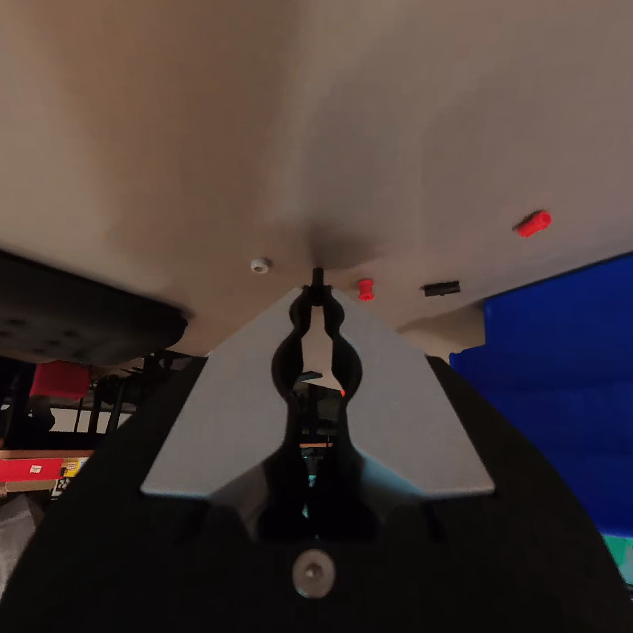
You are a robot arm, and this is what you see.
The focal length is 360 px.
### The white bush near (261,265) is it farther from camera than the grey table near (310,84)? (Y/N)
Y

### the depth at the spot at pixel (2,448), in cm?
172.8 centimeters

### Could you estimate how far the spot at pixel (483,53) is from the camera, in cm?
7.5 centimeters

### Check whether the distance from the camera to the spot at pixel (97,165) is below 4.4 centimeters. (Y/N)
N

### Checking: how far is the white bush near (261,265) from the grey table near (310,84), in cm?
7.9 centimeters

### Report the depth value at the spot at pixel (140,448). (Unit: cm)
7.1 centimeters

